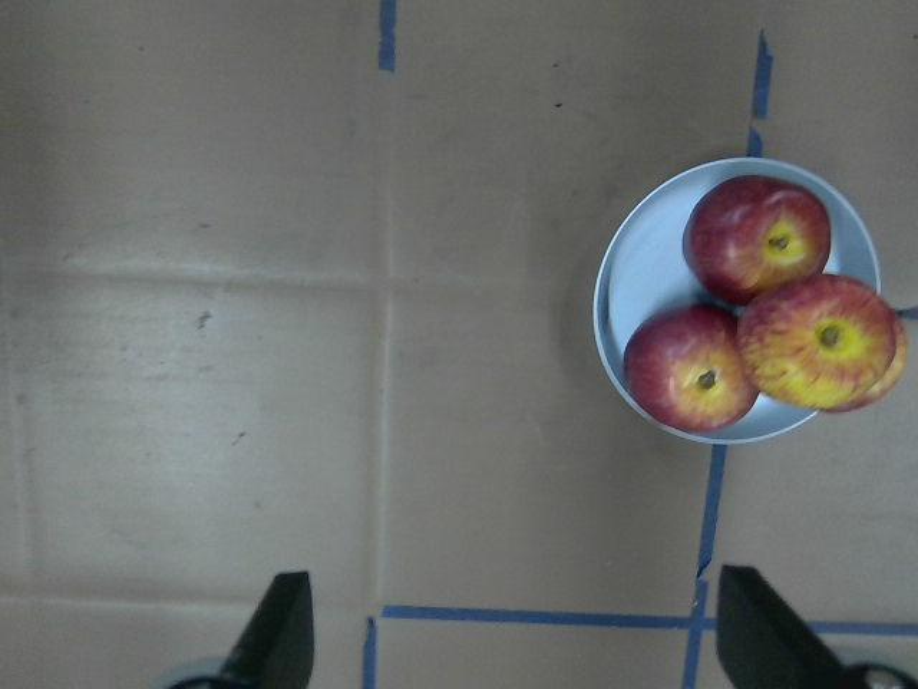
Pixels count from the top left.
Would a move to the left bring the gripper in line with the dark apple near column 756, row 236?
Nope
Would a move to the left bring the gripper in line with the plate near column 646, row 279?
Nope
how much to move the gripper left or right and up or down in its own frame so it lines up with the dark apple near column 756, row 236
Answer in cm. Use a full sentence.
The in-plane displacement from the gripper axis to the dark apple near column 756, row 236 amounts to 14.7 cm to the right and 9.6 cm up.
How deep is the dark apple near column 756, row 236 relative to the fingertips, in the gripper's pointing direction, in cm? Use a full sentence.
The forward distance from the fingertips along the gripper's axis to the dark apple near column 756, row 236 is 21.5 cm.
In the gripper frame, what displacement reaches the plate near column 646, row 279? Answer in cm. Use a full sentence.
In the end effector's own frame, reaching the plate near column 646, row 279 takes a move of 10.4 cm to the right, 7.3 cm up and 27.9 cm forward.
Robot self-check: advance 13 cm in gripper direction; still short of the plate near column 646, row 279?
Yep
